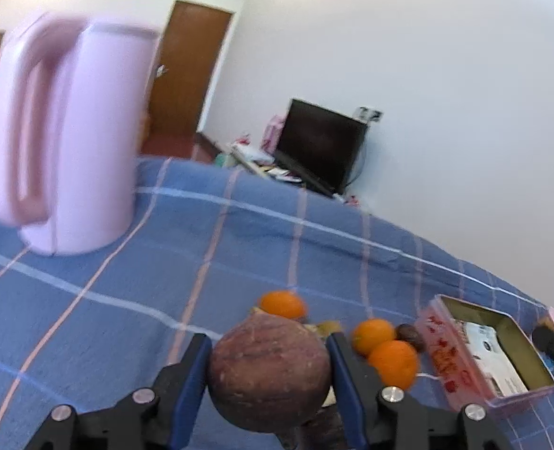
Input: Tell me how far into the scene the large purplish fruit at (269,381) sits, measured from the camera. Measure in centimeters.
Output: About 8cm
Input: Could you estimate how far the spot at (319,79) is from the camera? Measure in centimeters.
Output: About 205cm
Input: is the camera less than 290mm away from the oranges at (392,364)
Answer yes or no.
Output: Yes
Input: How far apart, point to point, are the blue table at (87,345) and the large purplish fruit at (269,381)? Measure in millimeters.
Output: About 141mm
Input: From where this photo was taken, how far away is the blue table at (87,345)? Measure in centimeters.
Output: About 15cm
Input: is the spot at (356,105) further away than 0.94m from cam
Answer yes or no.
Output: Yes
